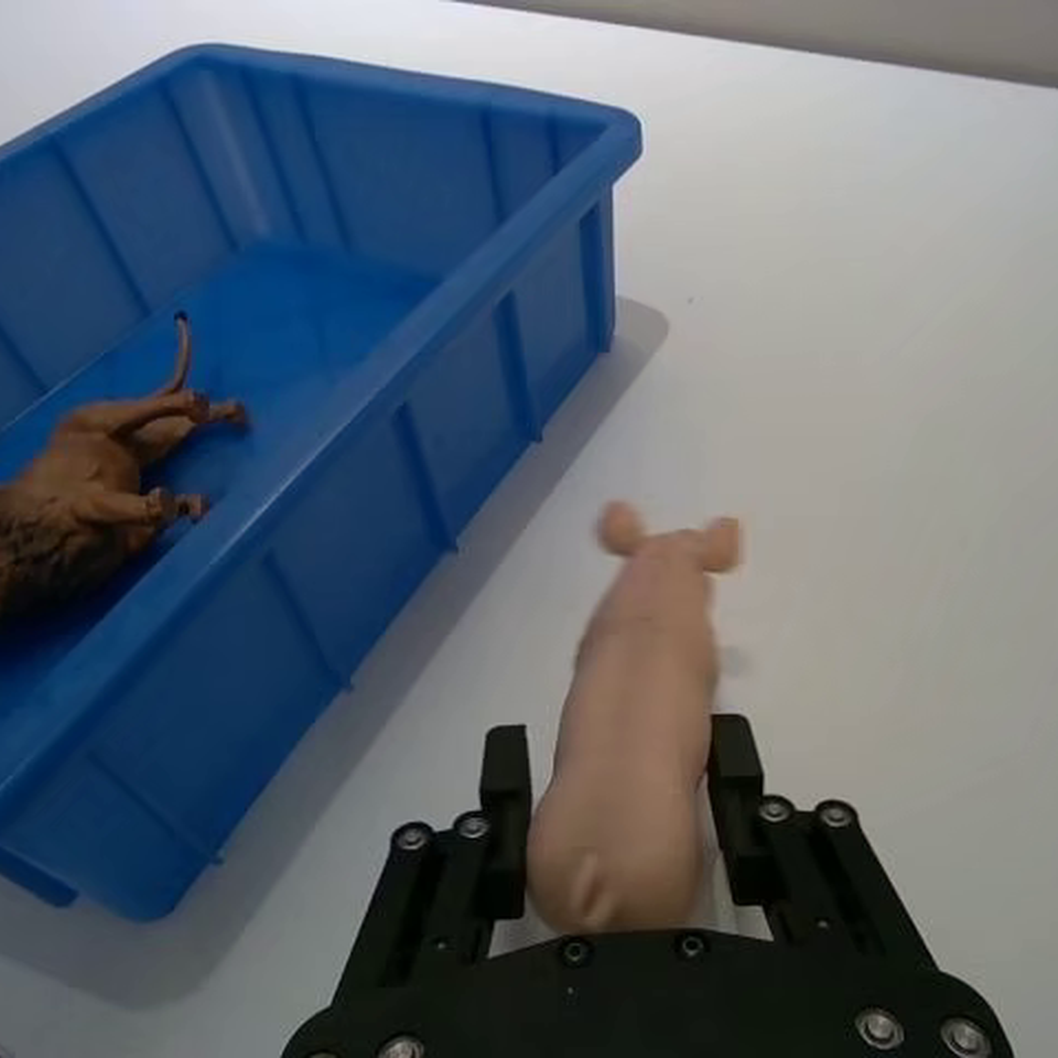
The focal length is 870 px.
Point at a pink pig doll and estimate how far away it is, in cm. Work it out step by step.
Position in the image: (642, 706)
Opposite edges: (563, 714), (707, 730)
Span in the image = √((707 − 563)² + (730 − 714)²) = 145 px
Physical span ≈ 2.8 cm
Depth = focal length × physical span ÷ span in the image = 870 × 2.8 ÷ 145 = 16.8 cm
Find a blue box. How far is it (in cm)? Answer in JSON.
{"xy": [424, 100], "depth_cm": 27.2}
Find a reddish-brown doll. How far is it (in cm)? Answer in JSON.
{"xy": [47, 519], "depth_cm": 21.0}
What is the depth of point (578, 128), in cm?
25.5
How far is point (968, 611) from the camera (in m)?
0.221
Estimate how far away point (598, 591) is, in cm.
23.0
